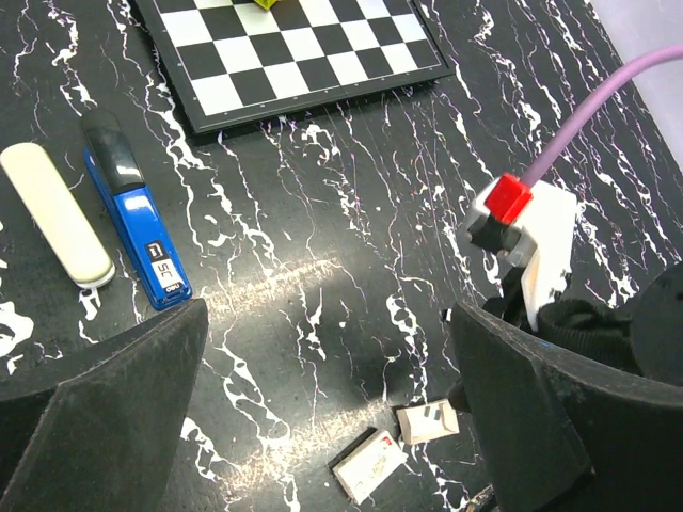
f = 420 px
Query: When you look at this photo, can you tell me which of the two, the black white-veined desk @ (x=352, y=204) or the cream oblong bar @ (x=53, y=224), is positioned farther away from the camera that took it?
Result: My answer is the black white-veined desk.
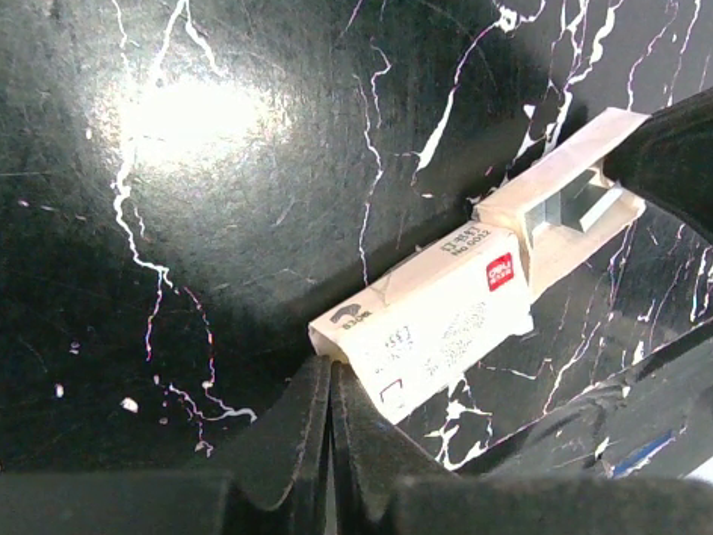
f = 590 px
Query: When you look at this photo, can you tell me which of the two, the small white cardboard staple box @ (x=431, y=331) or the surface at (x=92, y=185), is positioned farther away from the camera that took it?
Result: My answer is the small white cardboard staple box @ (x=431, y=331).
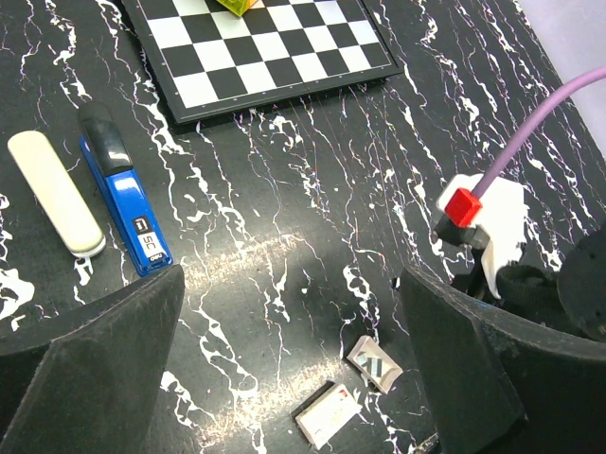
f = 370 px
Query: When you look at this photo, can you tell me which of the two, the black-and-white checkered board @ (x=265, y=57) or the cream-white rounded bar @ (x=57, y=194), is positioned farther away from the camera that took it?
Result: My answer is the black-and-white checkered board.
